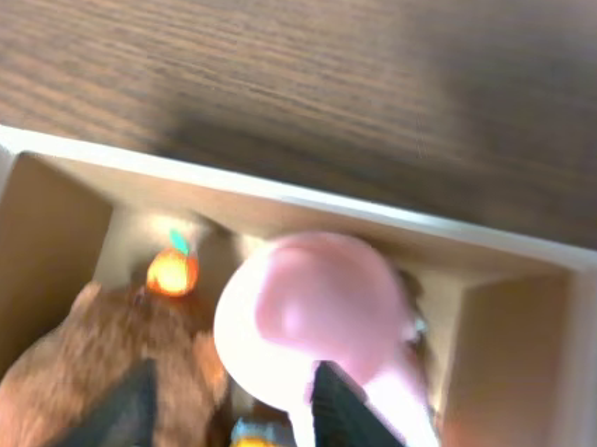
the orange ball side-to-side offset from the jaws (metres; count left as positive): 0.025
forward TCP travel left to the orange ball (metres): 0.089
